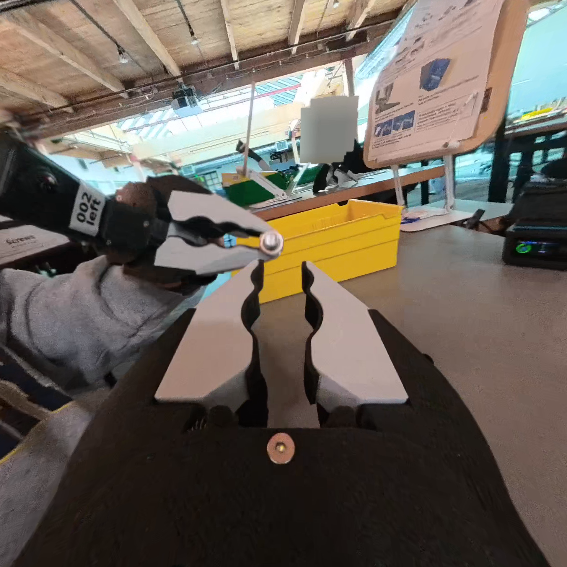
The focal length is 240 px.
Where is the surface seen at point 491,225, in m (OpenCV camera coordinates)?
(0.460, -0.129, 0.525)

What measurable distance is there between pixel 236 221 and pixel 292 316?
205mm

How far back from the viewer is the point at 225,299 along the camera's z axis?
0.331 feet

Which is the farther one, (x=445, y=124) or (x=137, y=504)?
(x=445, y=124)

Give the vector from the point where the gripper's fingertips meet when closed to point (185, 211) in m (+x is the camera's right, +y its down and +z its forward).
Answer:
(-0.079, -0.045, 0.039)

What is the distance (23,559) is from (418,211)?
2.692ft

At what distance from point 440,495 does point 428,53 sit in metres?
0.779

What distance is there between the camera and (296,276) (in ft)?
1.302

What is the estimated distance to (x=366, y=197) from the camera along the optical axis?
0.798 metres

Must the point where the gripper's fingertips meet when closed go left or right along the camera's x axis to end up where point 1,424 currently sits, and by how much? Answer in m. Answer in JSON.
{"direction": "left", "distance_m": 0.200}

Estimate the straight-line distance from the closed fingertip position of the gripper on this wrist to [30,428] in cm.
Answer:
23.2

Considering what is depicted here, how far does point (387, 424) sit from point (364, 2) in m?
6.446

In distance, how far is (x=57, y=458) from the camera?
0.600 feet

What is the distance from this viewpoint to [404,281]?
1.210 ft

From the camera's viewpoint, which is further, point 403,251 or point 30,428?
point 403,251

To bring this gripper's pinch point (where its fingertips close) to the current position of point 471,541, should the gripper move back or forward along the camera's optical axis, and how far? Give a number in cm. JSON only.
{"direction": "back", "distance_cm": 11.5}

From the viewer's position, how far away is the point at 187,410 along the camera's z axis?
0.202 feet

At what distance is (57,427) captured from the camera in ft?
0.645

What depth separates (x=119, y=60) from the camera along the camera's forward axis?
4.150 meters

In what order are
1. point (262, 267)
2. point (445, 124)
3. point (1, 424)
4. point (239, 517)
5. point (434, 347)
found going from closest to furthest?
point (239, 517)
point (262, 267)
point (1, 424)
point (434, 347)
point (445, 124)

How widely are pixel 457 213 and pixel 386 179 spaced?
23.2 centimetres

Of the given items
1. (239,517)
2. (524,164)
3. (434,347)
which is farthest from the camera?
(524,164)

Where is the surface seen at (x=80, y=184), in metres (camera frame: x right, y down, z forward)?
(-0.154, -0.075, 0.180)

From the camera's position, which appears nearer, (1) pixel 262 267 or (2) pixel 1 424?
(1) pixel 262 267

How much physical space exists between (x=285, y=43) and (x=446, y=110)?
21.176 ft

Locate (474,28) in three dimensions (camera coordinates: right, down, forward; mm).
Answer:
(357, -477, 445)

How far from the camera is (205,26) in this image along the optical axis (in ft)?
12.783
